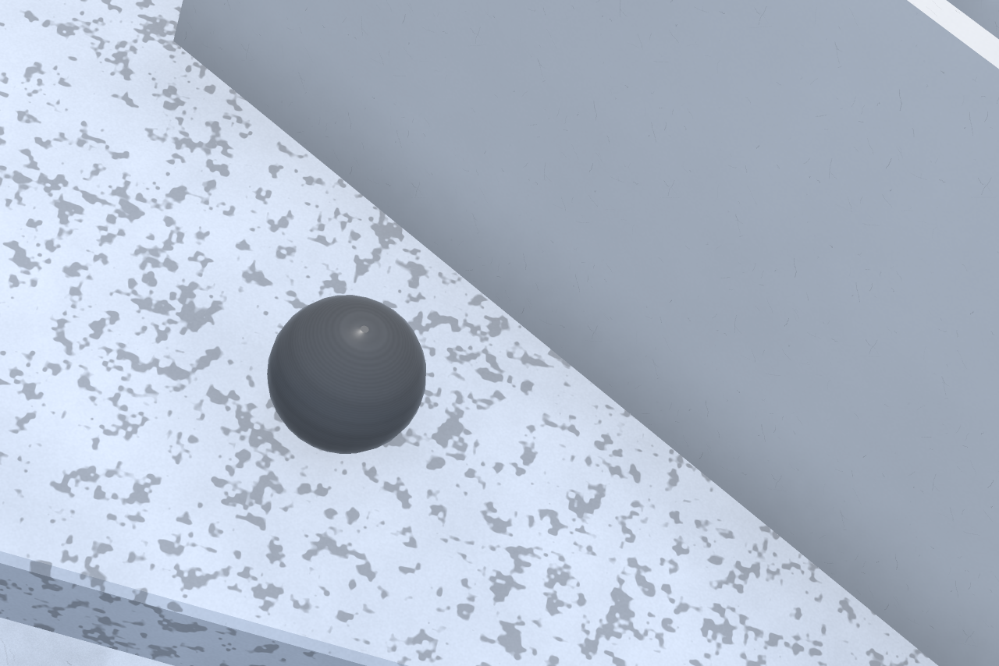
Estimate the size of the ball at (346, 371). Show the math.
Physical span ≈ 3.9 cm
Opposite edges: (346, 295), (346, 453)
Apparent span = 453 − 295 = 158 px
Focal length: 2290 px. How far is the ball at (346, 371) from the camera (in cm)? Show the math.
Distance = focal length × physical span / apparent span = 2290 × 3.9 / 158 = 56.5 cm
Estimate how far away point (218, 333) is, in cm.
59.4
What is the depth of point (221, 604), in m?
0.549
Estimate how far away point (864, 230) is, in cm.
52.6
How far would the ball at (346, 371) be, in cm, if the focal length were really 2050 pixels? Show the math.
Distance = focal length × physical span / apparent span = 2050 × 3.9 / 158 = 50.6 cm
